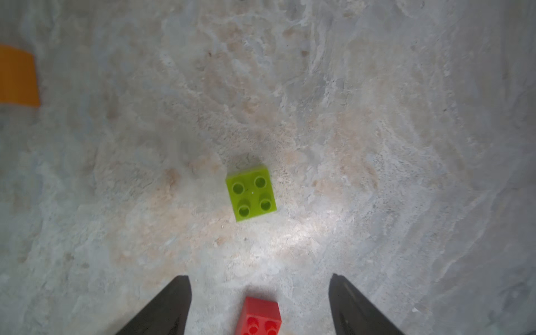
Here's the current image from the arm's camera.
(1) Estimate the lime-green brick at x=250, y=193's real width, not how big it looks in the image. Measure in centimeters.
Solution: 3.2cm.
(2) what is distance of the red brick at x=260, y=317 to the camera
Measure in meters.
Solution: 0.155m.
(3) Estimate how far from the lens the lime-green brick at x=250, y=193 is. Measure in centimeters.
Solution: 13.6cm.
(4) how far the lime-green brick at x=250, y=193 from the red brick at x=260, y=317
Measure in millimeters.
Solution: 100mm.
